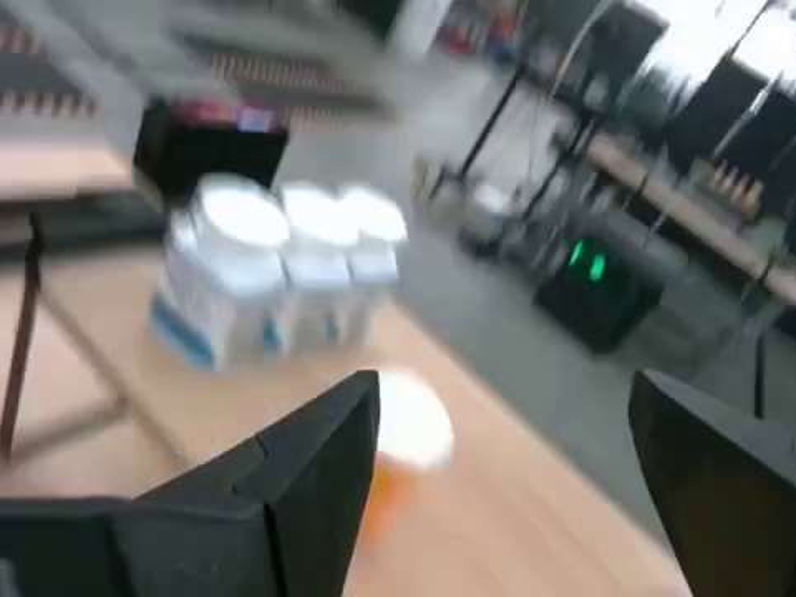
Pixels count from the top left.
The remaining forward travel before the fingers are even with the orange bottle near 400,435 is 0.09 m.
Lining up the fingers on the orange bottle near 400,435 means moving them 0.03 m to the left and 0.07 m down.
